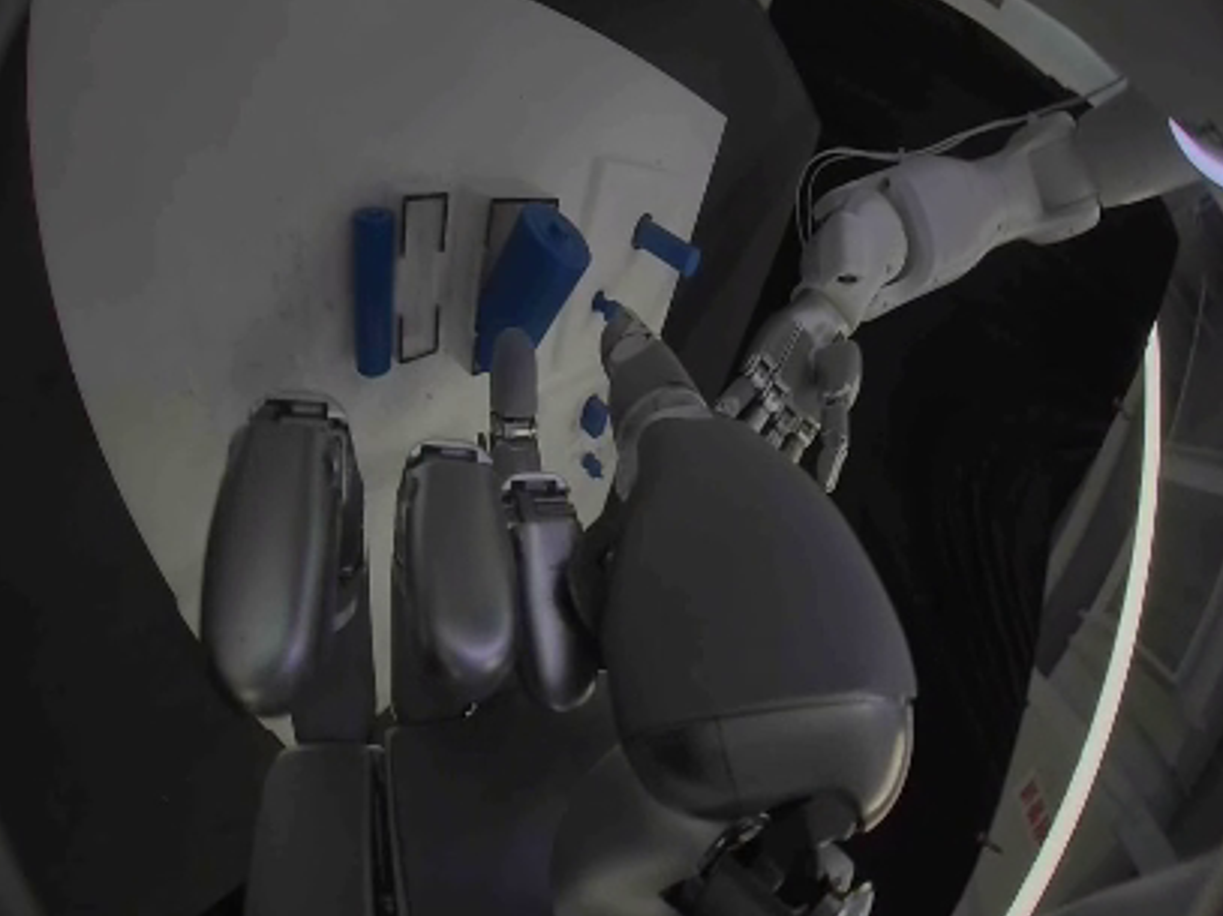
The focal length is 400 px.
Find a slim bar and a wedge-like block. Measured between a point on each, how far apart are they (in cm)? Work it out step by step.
Slim bar: pixel (368, 286), depth ≈ 12.7 cm
Wedge-like block: pixel (527, 274), depth ≈ 16.1 cm
Difference in the image plane ≈ 5.4 cm
Depth difference = 16.1 - 12.7 = 3.4 cm
Distance = sqrt(difference in the image plane^2 + depth difference^2) = sqrt(5.4^2 + 3.4^2) = 6.4 cm
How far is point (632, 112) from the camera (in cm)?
20.7
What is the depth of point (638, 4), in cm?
17.0
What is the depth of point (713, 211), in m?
0.363
